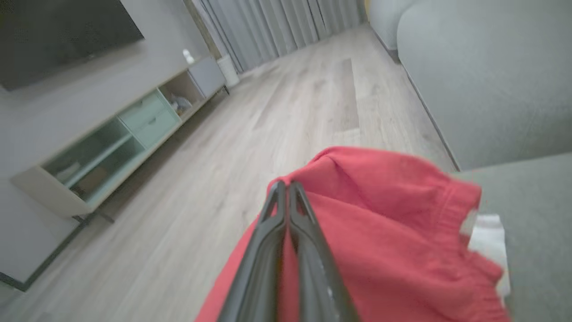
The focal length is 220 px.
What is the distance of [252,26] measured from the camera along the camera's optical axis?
310.3 centimetres

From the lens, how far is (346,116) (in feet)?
3.84

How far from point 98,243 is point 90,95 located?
3.736ft

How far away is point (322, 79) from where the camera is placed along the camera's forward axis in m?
1.76

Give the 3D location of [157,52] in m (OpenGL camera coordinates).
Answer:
(-1.330, 1.226, -2.211)

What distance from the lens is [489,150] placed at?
386 millimetres

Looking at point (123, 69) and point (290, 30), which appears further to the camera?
point (290, 30)

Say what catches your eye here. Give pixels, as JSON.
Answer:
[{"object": "low TV cabinet", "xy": [111, 143]}, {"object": "red garment", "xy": [384, 223]}]

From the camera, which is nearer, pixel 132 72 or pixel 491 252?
pixel 491 252

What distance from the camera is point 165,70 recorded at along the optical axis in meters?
2.26

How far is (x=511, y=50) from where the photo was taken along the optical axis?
1.303 feet

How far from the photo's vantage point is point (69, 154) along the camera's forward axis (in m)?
1.37

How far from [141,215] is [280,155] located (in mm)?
910

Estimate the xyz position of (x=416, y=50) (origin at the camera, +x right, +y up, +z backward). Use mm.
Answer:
(488, 448, -799)

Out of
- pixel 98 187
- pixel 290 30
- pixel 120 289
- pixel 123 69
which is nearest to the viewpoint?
pixel 120 289

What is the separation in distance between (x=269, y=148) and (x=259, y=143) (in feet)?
0.44

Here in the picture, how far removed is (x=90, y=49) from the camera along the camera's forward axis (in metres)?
1.56

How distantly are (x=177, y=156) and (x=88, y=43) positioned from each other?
1.04 metres
